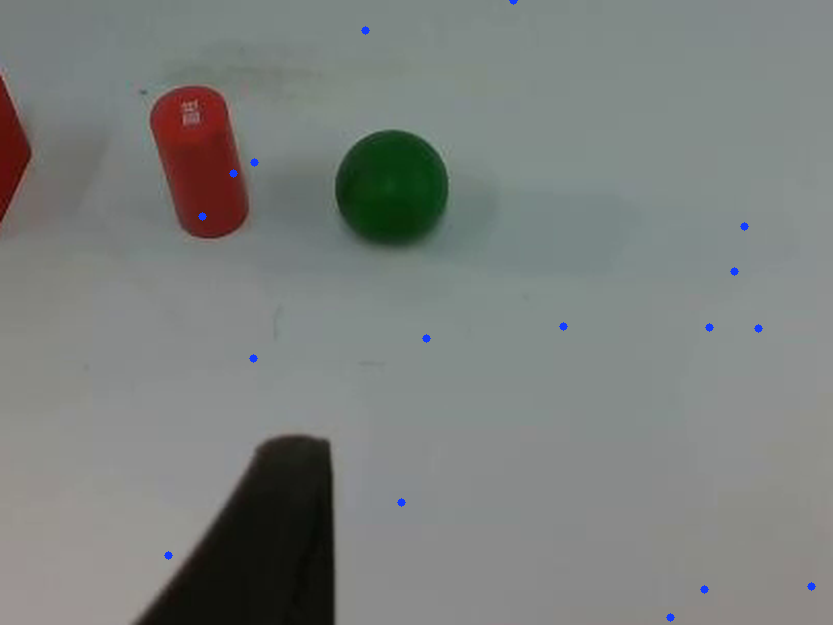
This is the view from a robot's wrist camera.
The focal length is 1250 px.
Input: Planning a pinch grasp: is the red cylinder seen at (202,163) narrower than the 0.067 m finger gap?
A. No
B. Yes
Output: B
